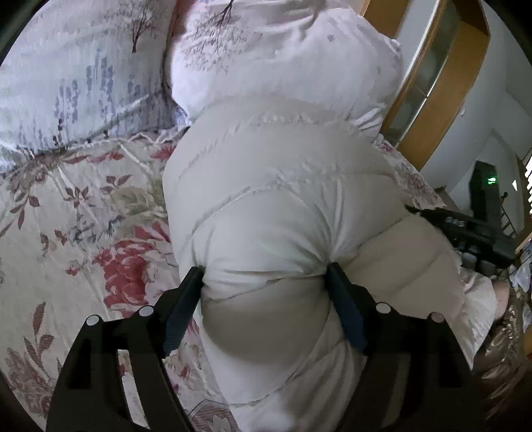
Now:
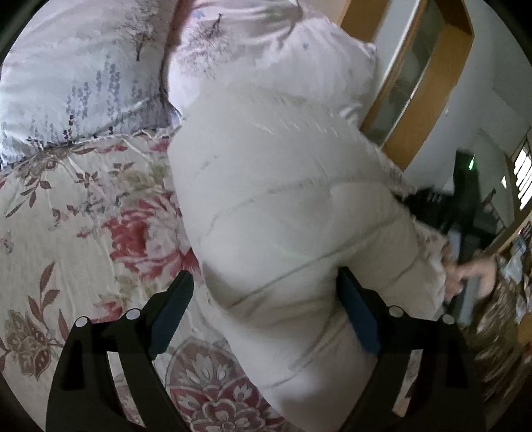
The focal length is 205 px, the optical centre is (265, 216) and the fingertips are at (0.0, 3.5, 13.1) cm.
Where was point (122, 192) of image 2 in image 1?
[115, 215]
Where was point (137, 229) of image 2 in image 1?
[134, 267]
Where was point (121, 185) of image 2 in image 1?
[114, 206]
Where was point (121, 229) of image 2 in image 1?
[115, 266]
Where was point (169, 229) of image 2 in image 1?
[172, 268]
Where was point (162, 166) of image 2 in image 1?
[161, 180]
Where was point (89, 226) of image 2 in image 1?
[79, 260]
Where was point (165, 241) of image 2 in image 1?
[168, 284]
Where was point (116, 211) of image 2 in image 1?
[108, 242]
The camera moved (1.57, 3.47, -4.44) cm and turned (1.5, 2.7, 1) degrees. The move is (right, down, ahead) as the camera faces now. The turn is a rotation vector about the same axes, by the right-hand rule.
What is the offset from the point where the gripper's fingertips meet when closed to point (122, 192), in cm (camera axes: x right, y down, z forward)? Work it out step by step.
Same point in image 1: (115, 215)
Lens distortion: too large to triangulate
Depth ≈ 20.0 cm
Right of the camera ≈ -17.1 cm
Down from the camera ≈ -2.8 cm
Offset = (right, down, depth) − fingertips = (-17.1, -2.8, 20.0) − (0.0, 3.5, 13.1) = (-17.1, -6.3, 6.9) cm
Between the fingers? no
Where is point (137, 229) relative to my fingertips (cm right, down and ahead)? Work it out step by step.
Same point in image 1: (134, 267)
Lens distortion: too large to triangulate
Depth ≈ 17.9 cm
Right of the camera ≈ -12.9 cm
Down from the camera ≈ 1.4 cm
Offset = (right, down, depth) − fingertips = (-12.9, 1.4, 17.9) − (0.0, 3.5, 13.1) = (-12.9, -2.1, 4.8) cm
Between the fingers? no
